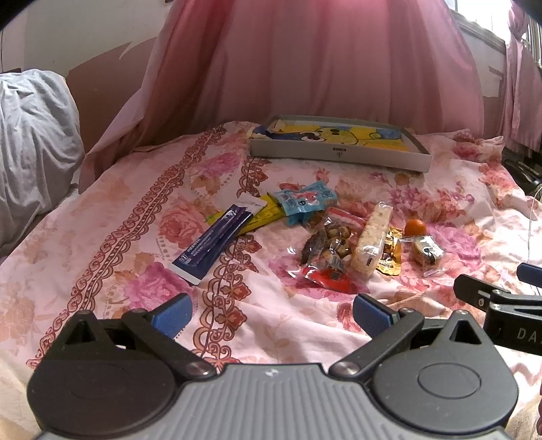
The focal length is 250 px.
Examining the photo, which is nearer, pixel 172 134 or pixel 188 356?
pixel 188 356

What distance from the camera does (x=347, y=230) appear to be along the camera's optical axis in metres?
0.326

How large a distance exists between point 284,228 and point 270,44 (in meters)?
0.592

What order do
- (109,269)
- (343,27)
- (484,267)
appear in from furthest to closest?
1. (343,27)
2. (484,267)
3. (109,269)

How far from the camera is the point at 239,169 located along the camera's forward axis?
1.376ft

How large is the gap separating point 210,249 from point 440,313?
28.7 centimetres

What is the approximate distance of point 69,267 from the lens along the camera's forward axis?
0.865ft

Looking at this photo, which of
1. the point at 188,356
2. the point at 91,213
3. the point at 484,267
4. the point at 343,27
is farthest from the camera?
the point at 343,27

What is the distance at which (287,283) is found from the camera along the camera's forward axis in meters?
0.289

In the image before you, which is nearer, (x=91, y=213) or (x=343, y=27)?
(x=91, y=213)

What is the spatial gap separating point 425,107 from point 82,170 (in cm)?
97.0

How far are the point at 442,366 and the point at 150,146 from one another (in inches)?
27.82

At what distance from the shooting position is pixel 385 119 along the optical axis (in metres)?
0.696

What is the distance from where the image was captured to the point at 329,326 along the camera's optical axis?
0.722ft

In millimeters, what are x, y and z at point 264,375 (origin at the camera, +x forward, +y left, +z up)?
(58, 2, -36)

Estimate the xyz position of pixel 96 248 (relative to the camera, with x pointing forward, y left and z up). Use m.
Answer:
(0.292, 0.249, -0.019)

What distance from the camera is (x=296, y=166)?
44.1 cm

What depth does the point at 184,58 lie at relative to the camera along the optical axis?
0.504m

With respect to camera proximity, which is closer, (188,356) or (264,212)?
(188,356)

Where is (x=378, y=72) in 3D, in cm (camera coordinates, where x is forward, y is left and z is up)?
(58.9, -31.8, 48.9)

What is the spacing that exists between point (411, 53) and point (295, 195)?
2.222 ft

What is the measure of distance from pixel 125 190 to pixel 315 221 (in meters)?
0.354

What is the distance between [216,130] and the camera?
0.615m
